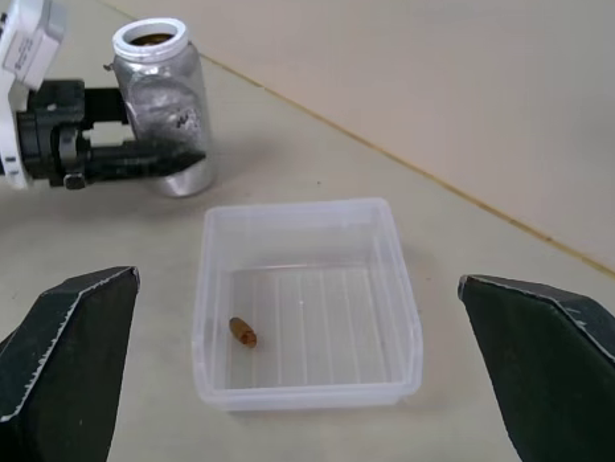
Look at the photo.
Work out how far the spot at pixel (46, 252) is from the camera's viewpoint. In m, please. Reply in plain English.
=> Measured from the camera, the spot at pixel (46, 252) is 0.317 m away.
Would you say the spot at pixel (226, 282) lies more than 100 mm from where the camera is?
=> yes
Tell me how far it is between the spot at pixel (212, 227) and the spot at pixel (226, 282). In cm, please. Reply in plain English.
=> As the crow flies, the spot at pixel (212, 227) to the spot at pixel (226, 282) is 3.3 cm.
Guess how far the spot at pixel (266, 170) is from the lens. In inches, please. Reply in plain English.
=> The camera is separated from the spot at pixel (266, 170) by 14.8 in.
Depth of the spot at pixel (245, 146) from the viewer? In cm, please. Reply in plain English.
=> Relative to the camera, the spot at pixel (245, 146) sits at a depth of 39.4 cm.
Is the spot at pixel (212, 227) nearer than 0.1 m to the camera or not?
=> no
